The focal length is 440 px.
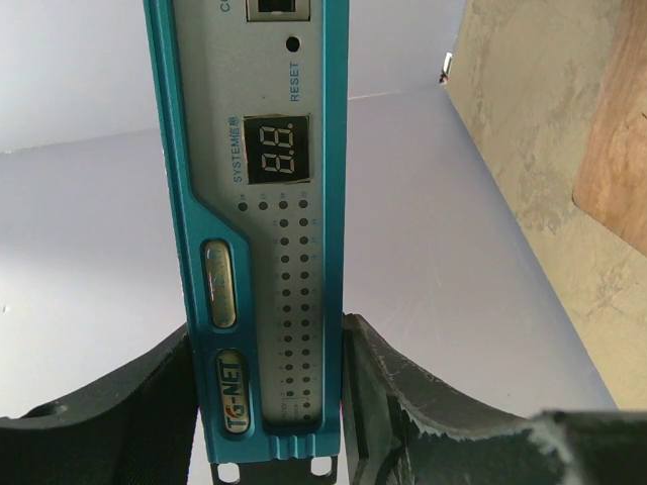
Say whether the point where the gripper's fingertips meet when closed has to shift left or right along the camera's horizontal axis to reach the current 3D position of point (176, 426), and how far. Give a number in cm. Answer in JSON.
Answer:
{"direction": "left", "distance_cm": 1.8}

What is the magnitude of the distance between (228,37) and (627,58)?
1.263ft

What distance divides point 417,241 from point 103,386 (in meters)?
0.534

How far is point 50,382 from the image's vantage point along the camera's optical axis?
0.499m

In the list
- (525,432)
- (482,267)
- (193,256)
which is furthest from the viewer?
(482,267)

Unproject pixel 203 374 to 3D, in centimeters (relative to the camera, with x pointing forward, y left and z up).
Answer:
(12.0, 3.4, -3.7)

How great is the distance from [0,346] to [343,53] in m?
0.621

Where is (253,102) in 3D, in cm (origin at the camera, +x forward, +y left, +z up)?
(9.5, 1.6, 3.1)

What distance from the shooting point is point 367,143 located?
687mm

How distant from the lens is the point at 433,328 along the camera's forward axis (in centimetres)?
52.3

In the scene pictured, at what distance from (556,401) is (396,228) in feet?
0.900

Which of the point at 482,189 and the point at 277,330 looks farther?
the point at 482,189

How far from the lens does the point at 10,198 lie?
0.647m

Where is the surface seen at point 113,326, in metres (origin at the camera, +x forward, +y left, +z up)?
(0.535, 0.266, -0.107)

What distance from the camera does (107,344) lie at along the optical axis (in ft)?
1.716

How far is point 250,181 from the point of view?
101 mm

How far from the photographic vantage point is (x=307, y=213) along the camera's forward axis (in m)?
0.107

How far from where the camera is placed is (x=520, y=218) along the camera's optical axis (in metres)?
0.566

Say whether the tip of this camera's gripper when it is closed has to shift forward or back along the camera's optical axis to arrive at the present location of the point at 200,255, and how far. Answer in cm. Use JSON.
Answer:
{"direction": "back", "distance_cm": 4.2}

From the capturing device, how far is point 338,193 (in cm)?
10.6

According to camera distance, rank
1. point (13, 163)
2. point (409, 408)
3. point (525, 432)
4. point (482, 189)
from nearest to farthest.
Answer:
1. point (525, 432)
2. point (409, 408)
3. point (482, 189)
4. point (13, 163)

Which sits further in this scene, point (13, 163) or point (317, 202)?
point (13, 163)

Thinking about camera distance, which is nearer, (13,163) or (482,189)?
(482,189)

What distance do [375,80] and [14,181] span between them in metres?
0.601

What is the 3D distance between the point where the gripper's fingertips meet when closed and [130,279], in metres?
0.489

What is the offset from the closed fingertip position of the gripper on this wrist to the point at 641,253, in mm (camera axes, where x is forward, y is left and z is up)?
(239, -291, 16)

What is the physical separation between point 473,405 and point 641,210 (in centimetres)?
37.7
